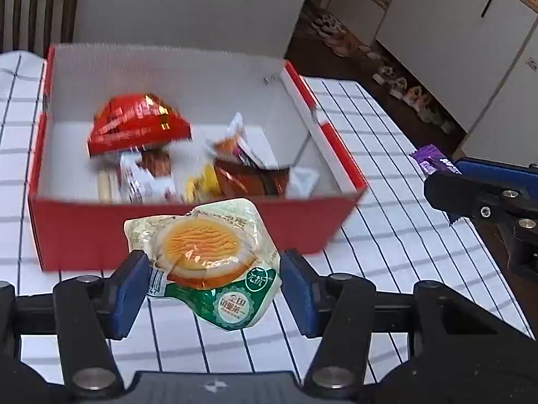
With respect to the picture, does the red bag at <135, 121> head down or up to reach the box at <78, 231>?
Down.
State which way the red bag at <135, 121> must move sideways for it to be horizontally centred in the photo.
Right.
